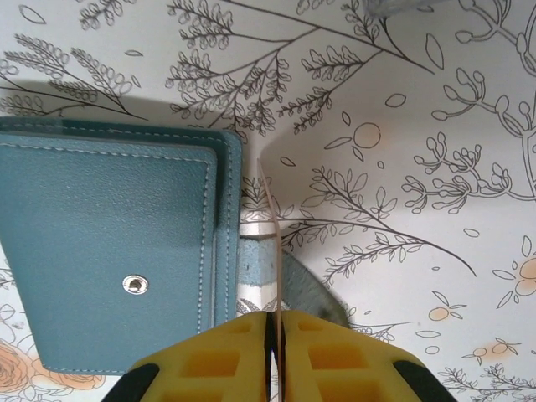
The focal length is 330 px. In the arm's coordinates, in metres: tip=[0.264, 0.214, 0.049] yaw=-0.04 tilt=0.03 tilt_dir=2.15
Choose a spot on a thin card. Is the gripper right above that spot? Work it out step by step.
Thin card: pixel (268, 242)
Spot straight below the gripper: (274, 253)
Gap right in the image: about -0.002 m
Gap up in the image: about 0.005 m
Image right, in the arm's axes = (cos(yaw), sin(yaw)) = (cos(-0.04), sin(-0.04)) = (0.999, -0.040)
Image up, in the arm's axes = (-sin(yaw), cos(yaw)) = (0.040, 0.999)
Move = gap right * image right + gap up * image up = -0.002 * (0.999, -0.040) + 0.005 * (0.040, 0.999) = (-0.002, 0.005) m
Target = tip + move = (0.264, 0.214) + (-0.002, 0.005) = (0.262, 0.219) m
Distance to move = sqrt((-0.002)^2 + 0.005^2) = 0.005 m
Lined up (within 0.02 m)? 0.005 < 0.02, so yes
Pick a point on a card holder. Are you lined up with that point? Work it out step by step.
Card holder: pixel (118, 252)
Spot straight below the gripper: (274, 253)
Gap right in the image: about -0.052 m
Gap up in the image: about 0.010 m
Image right, in the arm's axes = (cos(yaw), sin(yaw)) = (cos(-0.04), sin(-0.04)) = (0.999, -0.040)
Image up, in the arm's axes = (-sin(yaw), cos(yaw)) = (0.040, 0.999)
Move = gap right * image right + gap up * image up = -0.052 * (0.999, -0.040) + 0.010 * (0.040, 0.999) = (-0.052, 0.012) m
Target = tip + move = (0.264, 0.214) + (-0.052, 0.012) = (0.212, 0.226) m
Distance to move = sqrt((-0.052)^2 + 0.012^2) = 0.053 m
Lined up (within 0.02 m)? 0.053 >= 0.02, so no
